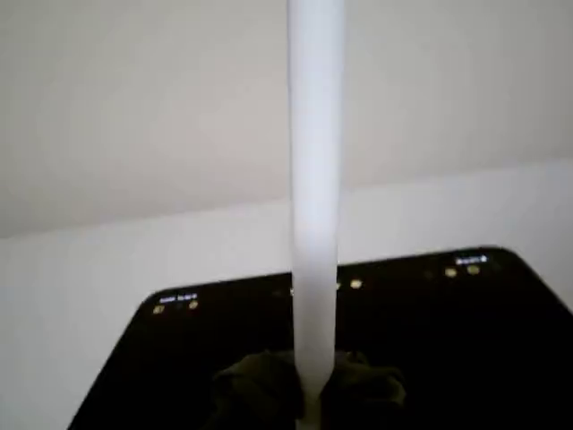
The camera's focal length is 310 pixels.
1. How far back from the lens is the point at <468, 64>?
245 mm from the camera.
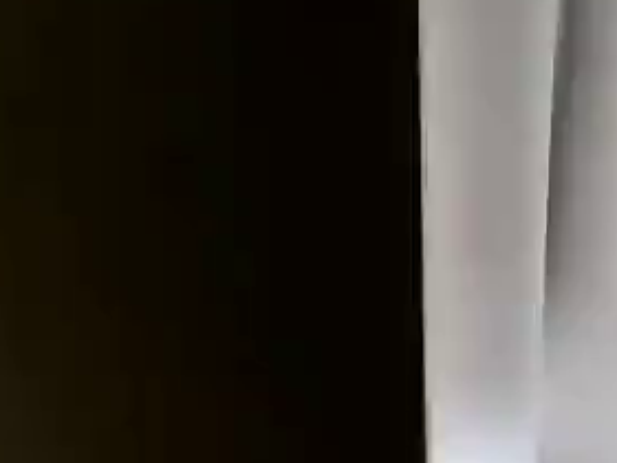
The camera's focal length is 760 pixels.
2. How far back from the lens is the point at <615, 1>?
109 mm from the camera.
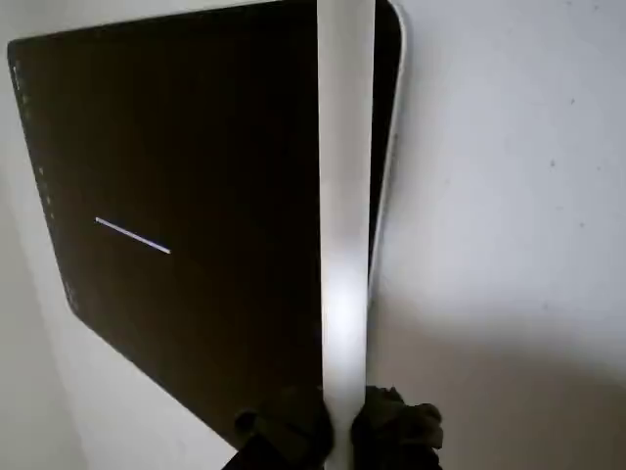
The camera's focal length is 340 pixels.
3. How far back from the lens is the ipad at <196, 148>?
153 mm from the camera.
